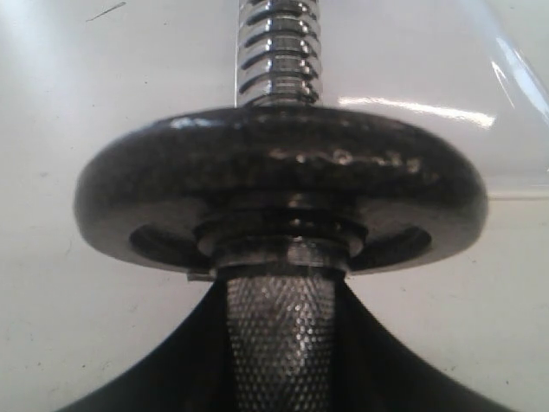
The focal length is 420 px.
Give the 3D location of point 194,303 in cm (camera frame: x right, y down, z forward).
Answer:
(-3.4, 4.1, 18.4)

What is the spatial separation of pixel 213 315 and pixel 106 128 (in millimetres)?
194

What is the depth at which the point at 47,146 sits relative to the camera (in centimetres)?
24.3

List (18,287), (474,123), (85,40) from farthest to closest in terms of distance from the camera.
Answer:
1. (85,40)
2. (474,123)
3. (18,287)

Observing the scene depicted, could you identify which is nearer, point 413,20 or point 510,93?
point 510,93

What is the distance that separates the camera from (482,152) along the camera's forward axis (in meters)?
0.23

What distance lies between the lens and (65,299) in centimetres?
18.7

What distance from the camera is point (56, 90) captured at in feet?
0.90

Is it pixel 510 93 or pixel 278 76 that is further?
pixel 510 93

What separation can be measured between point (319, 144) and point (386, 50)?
267 mm

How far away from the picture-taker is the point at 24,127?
0.25 metres

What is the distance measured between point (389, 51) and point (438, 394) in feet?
0.89

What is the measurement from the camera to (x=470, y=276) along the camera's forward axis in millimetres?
190

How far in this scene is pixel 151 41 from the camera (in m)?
0.30

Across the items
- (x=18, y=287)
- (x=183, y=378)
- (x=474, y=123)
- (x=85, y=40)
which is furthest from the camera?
(x=85, y=40)

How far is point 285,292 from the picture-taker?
0.08 m

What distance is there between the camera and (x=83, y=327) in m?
0.18

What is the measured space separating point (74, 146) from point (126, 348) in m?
0.13

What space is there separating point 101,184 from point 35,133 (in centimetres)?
21.7

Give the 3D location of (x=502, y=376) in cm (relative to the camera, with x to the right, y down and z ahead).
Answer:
(8.6, 6.4, 16.5)

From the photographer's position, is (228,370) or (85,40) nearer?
(228,370)

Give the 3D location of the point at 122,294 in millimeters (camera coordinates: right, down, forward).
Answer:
(-66, 38, 187)

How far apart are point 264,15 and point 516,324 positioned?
6.23 inches
